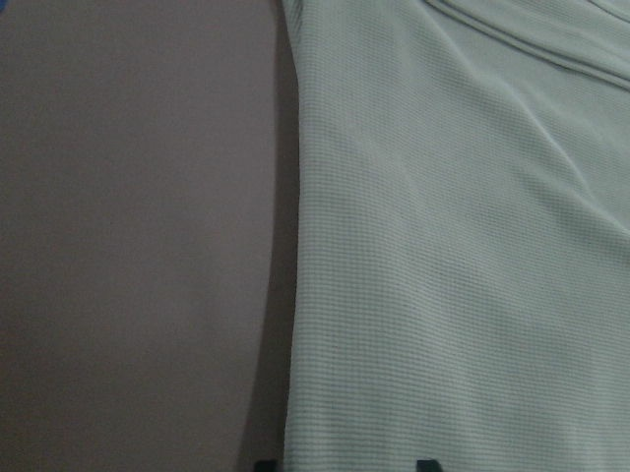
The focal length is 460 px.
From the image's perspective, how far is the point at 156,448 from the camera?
157mm

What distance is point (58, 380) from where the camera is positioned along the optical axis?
153mm

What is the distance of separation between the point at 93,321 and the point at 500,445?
17.8cm

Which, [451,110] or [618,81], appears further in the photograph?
[618,81]

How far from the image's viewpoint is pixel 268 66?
0.212m

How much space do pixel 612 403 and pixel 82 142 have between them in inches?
10.83

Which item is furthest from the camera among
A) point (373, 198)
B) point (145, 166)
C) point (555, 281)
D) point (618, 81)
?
point (618, 81)

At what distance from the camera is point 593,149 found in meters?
0.277

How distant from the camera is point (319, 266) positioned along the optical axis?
0.184m

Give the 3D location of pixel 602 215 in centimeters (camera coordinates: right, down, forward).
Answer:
(16.6, -1.3, 26.3)

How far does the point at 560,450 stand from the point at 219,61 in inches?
9.38

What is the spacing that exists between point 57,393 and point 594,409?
239mm

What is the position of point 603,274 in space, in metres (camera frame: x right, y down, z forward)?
(0.160, 0.020, 0.254)

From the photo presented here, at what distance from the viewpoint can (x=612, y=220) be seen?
265 mm

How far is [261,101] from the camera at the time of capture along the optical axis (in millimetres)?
206

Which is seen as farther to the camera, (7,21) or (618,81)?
(618,81)

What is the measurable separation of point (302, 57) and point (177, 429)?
0.544ft

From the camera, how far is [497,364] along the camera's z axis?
0.214 m

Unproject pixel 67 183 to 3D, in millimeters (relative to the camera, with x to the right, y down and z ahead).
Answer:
(-92, -20, 169)

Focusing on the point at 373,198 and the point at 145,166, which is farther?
the point at 373,198

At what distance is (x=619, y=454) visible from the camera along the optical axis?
0.225 meters

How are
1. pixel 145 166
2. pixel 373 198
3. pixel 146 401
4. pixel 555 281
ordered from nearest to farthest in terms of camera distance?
pixel 146 401
pixel 145 166
pixel 373 198
pixel 555 281

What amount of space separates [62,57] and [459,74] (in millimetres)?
191
